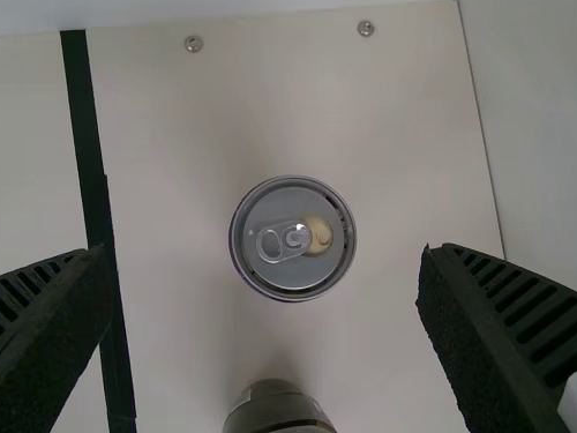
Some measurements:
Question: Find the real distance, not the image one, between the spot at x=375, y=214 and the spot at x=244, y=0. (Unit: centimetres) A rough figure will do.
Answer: 19

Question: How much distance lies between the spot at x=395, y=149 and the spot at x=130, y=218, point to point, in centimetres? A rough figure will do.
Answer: 21

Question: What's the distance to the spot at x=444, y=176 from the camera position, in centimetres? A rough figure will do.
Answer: 37

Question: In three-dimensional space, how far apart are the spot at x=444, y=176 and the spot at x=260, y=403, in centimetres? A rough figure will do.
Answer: 23

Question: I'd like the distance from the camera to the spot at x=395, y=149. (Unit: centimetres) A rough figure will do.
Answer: 37

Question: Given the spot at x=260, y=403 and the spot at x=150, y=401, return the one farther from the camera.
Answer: spot at x=150, y=401

